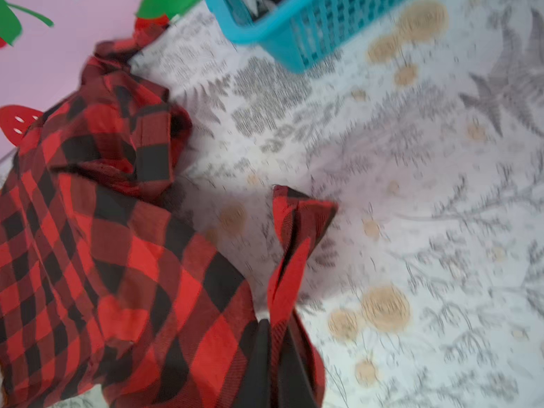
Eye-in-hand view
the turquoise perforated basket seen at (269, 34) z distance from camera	18 centimetres.
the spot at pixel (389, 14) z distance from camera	25 centimetres.
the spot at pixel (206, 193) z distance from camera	31 centimetres.
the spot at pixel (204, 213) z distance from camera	31 centimetres.
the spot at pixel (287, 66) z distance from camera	26 centimetres.
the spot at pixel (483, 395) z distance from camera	18 centimetres.
